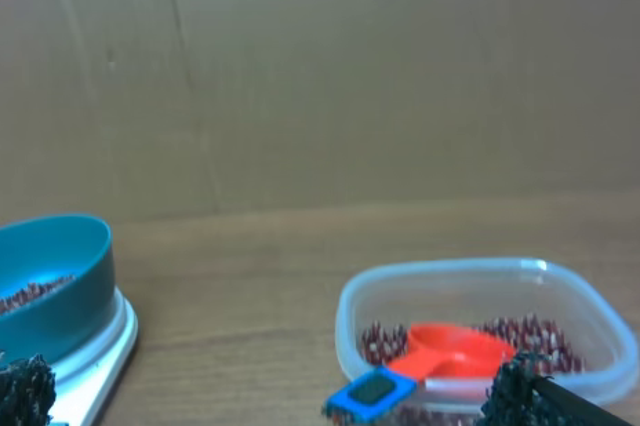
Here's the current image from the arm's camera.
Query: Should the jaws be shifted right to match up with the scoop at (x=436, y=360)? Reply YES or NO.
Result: YES
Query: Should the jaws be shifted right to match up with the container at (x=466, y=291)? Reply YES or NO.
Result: YES
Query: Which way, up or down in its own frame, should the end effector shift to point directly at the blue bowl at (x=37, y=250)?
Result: down
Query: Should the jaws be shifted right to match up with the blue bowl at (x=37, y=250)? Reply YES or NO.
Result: NO
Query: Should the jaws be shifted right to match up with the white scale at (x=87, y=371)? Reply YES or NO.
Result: NO
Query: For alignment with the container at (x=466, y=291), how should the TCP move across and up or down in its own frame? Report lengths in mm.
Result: right 137 mm, down 109 mm
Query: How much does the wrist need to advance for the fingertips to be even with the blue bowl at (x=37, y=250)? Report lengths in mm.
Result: 304 mm
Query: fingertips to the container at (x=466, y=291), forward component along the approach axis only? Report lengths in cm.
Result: 20.0 cm
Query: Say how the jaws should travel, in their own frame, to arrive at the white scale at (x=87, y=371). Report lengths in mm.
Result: left 146 mm, down 179 mm, forward 192 mm
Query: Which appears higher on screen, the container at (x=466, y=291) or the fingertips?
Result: the container at (x=466, y=291)
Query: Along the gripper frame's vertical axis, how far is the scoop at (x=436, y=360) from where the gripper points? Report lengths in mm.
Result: down 101 mm
